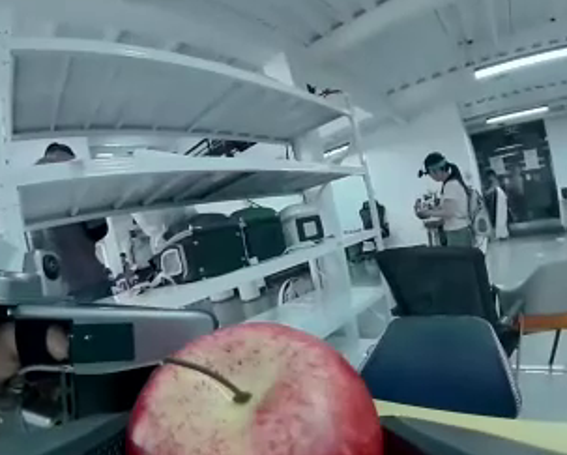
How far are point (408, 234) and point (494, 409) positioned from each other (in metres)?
5.665

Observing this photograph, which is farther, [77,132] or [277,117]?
[277,117]

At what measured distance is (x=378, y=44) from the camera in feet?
9.729

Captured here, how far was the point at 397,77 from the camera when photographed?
3891mm

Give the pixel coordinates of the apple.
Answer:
(255,448)

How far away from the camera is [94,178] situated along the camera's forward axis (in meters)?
0.723

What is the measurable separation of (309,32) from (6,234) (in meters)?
2.968

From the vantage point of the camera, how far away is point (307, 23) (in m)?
2.441

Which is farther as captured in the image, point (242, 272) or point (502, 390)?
point (242, 272)

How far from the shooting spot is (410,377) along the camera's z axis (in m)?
0.684

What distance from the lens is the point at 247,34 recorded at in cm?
213.8

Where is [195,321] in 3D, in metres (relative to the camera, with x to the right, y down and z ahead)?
(-0.048, 0.051, 0.145)

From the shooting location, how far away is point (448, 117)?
5.060m

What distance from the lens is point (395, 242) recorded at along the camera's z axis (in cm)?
598.6

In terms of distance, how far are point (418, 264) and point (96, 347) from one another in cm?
115.3

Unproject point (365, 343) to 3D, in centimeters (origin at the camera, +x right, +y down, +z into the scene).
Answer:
(74.3, 99.3, 231.5)

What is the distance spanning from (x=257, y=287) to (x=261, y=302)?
0.908 ft

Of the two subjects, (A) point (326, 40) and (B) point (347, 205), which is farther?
(B) point (347, 205)
